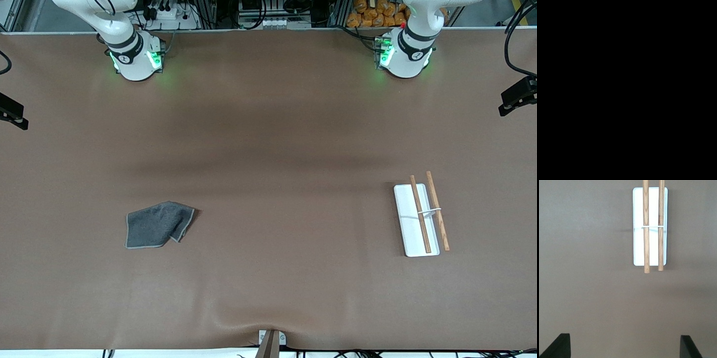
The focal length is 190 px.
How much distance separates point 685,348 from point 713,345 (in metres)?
0.631

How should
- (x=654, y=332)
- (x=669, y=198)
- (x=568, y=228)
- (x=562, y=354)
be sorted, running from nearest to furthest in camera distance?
(x=562, y=354) → (x=669, y=198) → (x=568, y=228) → (x=654, y=332)

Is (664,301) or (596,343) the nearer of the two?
(664,301)

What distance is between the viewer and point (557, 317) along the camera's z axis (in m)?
0.678

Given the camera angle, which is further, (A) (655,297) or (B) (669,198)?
(A) (655,297)

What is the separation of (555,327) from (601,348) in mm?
184

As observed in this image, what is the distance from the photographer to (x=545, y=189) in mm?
605

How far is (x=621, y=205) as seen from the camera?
596 millimetres

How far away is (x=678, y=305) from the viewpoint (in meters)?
0.637

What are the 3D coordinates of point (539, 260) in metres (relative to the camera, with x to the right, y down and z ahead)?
(-0.299, -0.027, 0.646)

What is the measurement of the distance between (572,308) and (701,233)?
0.508 m

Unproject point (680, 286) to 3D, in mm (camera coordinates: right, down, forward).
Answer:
(178, 58, 625)

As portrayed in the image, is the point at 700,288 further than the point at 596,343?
No

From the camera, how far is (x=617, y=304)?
65.3 centimetres

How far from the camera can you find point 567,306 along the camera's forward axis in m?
0.668

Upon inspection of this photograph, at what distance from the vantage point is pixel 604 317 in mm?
665

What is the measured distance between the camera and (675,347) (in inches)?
26.16

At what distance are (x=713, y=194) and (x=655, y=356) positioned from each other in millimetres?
588

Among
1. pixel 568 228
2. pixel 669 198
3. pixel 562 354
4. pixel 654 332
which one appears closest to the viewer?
pixel 562 354

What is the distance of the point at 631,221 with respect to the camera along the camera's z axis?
602 millimetres

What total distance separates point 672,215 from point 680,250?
4.44 inches

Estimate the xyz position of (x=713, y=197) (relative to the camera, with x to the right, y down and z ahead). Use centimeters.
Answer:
(26.5, -22.2, 57.0)

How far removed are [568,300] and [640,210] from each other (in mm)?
394
